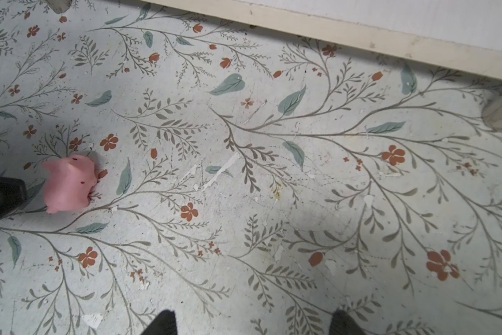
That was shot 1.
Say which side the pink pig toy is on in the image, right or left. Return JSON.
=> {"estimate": "left"}
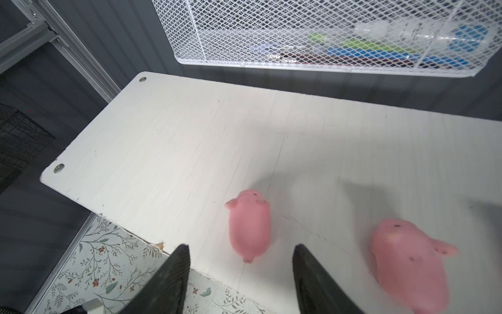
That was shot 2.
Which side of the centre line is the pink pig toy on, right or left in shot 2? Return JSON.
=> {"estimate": "right"}
